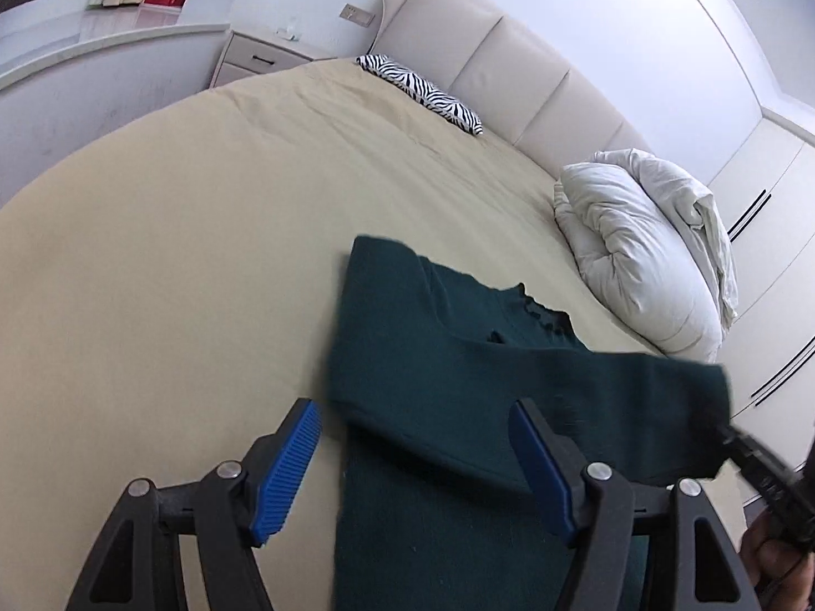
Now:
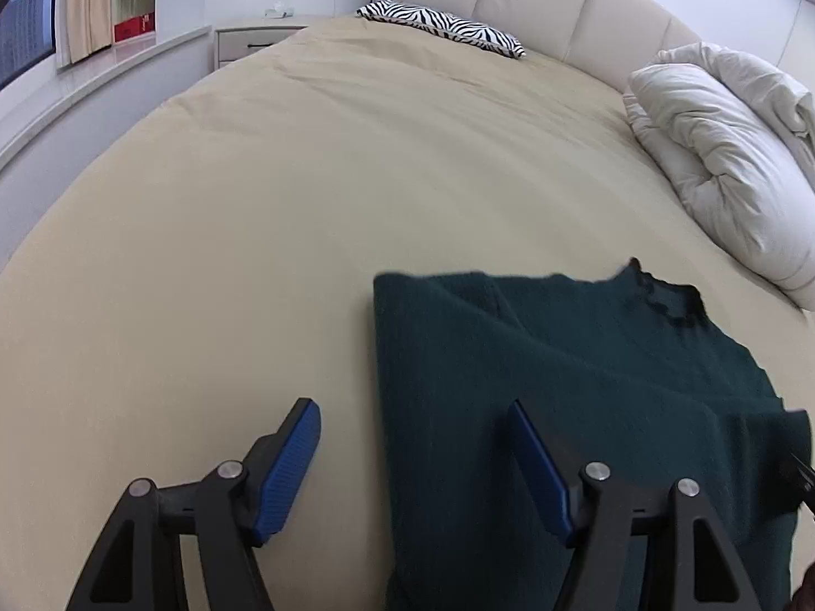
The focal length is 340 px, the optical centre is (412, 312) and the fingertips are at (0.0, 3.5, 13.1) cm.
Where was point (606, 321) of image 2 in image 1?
[495, 310]
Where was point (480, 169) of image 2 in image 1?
[431, 210]
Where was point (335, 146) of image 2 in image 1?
[345, 169]
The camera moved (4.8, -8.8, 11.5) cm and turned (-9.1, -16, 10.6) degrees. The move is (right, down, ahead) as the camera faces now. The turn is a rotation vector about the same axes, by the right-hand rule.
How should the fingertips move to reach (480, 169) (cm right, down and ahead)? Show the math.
In image 1: (431, 210)
Lens distortion: too large to triangulate
Estimated depth ≈ 27.0 cm
Right of the camera ≈ 5.9 cm
Down from the camera ≈ -12.3 cm
From the fingertips = (right, down, depth) - fingertips = (5.9, -12.3, 27.0) - (0.0, 3.5, 13.1) = (5.9, -15.8, 13.9) cm
Would closing now pinch that exact spot? no
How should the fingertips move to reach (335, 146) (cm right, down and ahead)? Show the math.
In image 1: (345, 169)
Lens distortion: significant, but it mostly cancels in the depth
Corrected for the turn = (345, 169) rotated by (9.1, 16, -10.6) degrees = (407, 113)
Parallax in x = 407 - 335 = 72 px
Pixels from centre = 407 - 412 = -5 px
Depth = (focal length · move right - pixels from centre · move ahead) / parallax = (340 · 4.8 - (-5) · 11.5) / 72 = (1632 - (-57.5)) / 72 = 1689.5 / 72 = 23.5 cm
Right of the camera ≈ -6.0 cm
Down from the camera ≈ -12.8 cm
From the fingertips = (right, down, depth) - fingertips = (-6.0, -12.8, 23.5) - (0.0, 3.5, 13.1) = (-6.0, -16.3, 10.4) cm
Would closing now pinch that exact spot? no
